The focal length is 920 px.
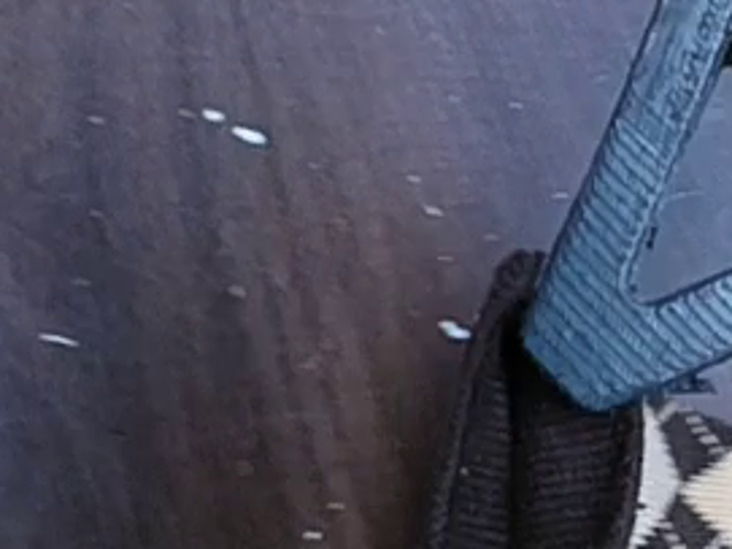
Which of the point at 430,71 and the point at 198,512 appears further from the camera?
the point at 430,71

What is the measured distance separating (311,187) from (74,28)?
1.97 inches

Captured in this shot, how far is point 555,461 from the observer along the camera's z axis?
143 millimetres

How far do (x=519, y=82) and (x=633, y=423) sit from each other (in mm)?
89

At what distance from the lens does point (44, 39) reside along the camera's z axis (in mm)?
143

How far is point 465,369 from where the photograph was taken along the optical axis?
14.8 cm

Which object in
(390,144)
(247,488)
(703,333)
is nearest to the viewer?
(703,333)

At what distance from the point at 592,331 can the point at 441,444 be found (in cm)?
4.8

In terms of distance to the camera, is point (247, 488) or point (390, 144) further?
point (390, 144)

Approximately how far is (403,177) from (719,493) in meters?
0.096

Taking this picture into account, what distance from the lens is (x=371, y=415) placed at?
0.149 metres

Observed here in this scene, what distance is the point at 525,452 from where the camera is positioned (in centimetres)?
14.4

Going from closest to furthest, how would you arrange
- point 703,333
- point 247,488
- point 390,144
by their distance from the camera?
1. point 703,333
2. point 247,488
3. point 390,144

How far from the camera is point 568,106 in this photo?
8.21 inches

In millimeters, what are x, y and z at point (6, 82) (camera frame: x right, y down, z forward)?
(-57, -30, 137)

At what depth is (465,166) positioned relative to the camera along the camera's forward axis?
183mm

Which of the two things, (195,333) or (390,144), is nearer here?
(195,333)

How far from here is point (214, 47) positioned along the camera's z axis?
0.161 metres

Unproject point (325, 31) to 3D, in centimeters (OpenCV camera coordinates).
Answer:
(-0.8, -4.8, 17.7)

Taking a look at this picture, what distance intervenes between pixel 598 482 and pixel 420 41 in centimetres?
9.9

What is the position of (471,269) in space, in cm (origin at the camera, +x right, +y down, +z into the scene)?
(2.0, -0.1, 17.3)

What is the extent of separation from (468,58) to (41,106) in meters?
0.096

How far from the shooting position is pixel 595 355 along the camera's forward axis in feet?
0.374
